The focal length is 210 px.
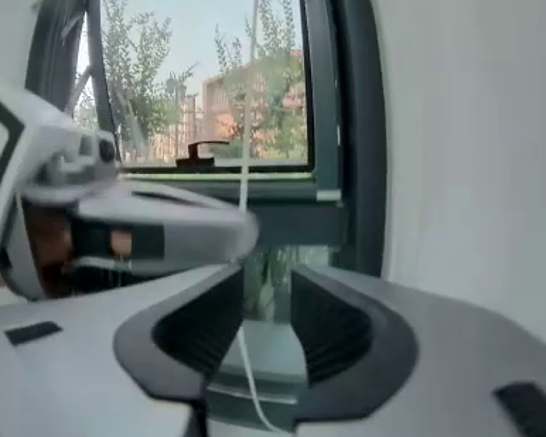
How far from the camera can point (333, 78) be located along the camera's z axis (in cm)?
22.9

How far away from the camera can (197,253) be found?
0.111 m

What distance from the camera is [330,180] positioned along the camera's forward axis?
27.0 centimetres

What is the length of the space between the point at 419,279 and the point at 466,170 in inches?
4.09

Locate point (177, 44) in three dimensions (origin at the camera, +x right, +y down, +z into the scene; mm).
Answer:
(-249, -427, 393)

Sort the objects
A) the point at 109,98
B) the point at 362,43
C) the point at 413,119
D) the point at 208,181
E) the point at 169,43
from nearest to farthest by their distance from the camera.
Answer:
the point at 413,119 → the point at 362,43 → the point at 208,181 → the point at 169,43 → the point at 109,98

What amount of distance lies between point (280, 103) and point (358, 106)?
286 mm

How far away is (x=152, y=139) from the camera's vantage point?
53.8 cm

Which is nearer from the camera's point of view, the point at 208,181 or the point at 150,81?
the point at 208,181

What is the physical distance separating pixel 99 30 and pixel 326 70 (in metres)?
0.722

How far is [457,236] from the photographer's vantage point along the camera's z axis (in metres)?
0.113

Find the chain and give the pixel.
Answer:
(249, 82)

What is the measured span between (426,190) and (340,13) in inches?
9.64

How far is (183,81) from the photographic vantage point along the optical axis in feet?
1.454

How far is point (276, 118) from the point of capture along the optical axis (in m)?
0.463

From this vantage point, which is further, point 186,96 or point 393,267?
point 186,96

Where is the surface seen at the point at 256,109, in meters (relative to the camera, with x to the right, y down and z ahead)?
(-0.039, -0.257, 0.460)

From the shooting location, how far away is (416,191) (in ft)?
0.545
